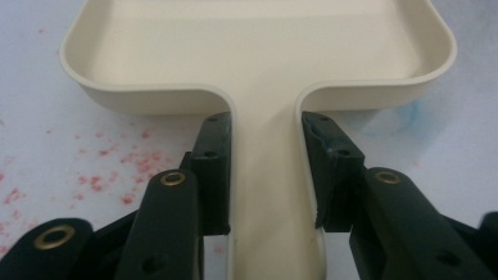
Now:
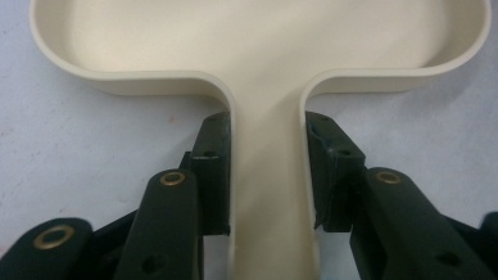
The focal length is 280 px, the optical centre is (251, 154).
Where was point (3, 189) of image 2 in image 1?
hidden
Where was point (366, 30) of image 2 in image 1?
out of view
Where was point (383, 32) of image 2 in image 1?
out of view
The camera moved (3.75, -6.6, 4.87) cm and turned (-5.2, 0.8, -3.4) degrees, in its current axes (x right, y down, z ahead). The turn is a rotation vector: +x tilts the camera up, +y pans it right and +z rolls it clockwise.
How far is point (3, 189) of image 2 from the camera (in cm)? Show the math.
Same point in image 1: hidden, so can't triangulate
Depth ≈ 10.8 cm
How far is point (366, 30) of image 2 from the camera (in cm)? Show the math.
Same point in image 1: out of view, so can't triangulate
Depth ≈ 11.7 cm
